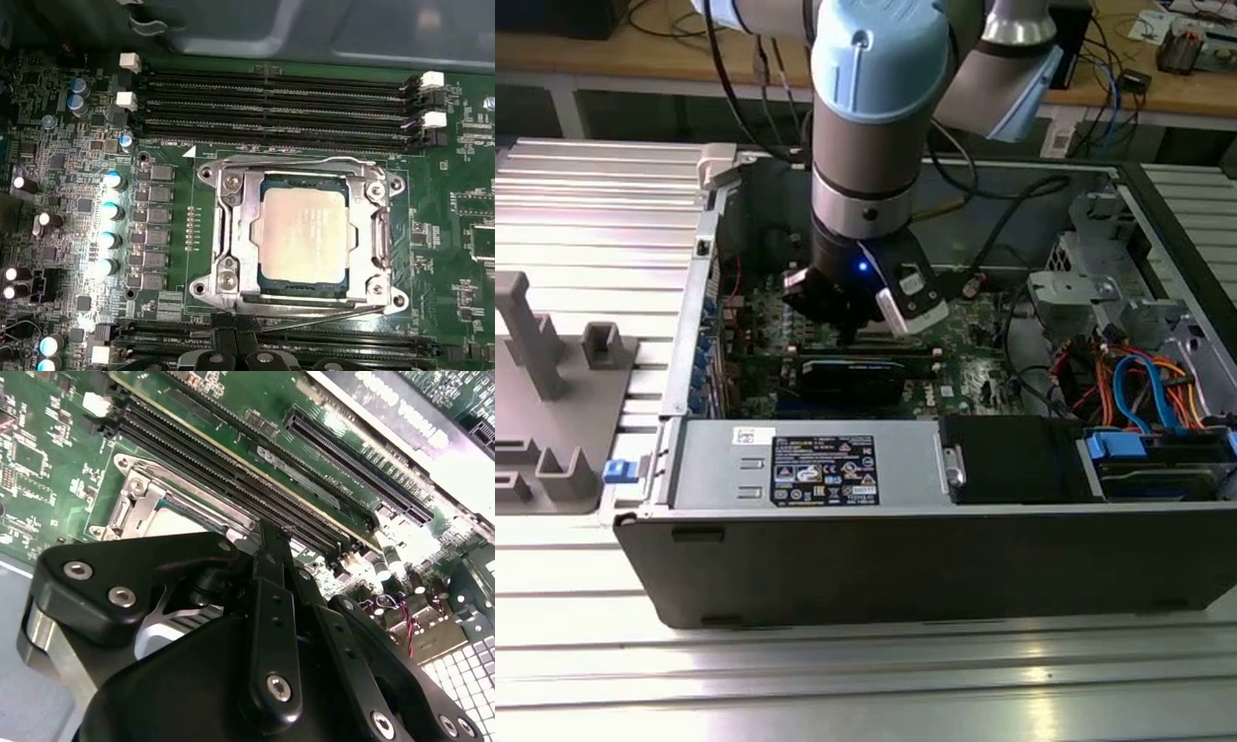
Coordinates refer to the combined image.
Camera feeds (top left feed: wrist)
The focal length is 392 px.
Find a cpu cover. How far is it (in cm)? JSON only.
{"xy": [235, 228], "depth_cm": 18.4}
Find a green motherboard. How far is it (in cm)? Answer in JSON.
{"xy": [73, 116], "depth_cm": 20.0}
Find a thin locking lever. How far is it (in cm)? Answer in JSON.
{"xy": [301, 162], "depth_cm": 19.0}
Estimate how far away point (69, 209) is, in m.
0.191
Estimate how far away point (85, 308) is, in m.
0.182
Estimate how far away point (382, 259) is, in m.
0.182
